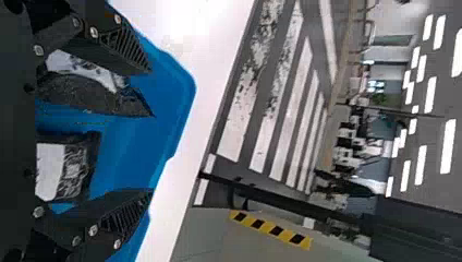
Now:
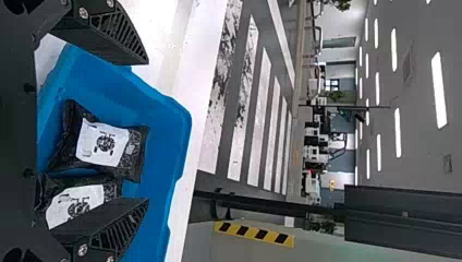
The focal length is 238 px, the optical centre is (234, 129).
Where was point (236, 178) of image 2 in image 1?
[259, 170]
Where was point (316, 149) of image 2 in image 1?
[349, 151]
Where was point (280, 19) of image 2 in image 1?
[329, 8]
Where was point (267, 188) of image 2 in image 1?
[290, 184]
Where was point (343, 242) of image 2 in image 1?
[366, 257]
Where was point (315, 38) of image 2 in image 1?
[364, 33]
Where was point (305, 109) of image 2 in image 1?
[343, 108]
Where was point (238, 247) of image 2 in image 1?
[251, 239]
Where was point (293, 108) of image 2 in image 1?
[330, 106]
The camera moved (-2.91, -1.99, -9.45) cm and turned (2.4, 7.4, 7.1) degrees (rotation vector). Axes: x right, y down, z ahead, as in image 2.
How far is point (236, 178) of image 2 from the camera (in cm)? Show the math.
Same point in image 1: (259, 170)
Lens distortion: small
Without the rotation = (259, 170) rotated by (-2.4, -7.4, -7.1) degrees = (234, 179)
Parallax in x = 234 − 236 = -2 px, too small to triangulate
Estimated depth ≈ 295.3 cm
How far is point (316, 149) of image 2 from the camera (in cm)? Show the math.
Same point in image 1: (349, 151)
Lens distortion: small
Without the rotation = (349, 151) rotated by (-2.4, -7.4, -7.1) degrees = (316, 148)
Parallax in y = 148 − 149 = -1 px, too small to triangulate
Estimated depth ≈ 896.5 cm
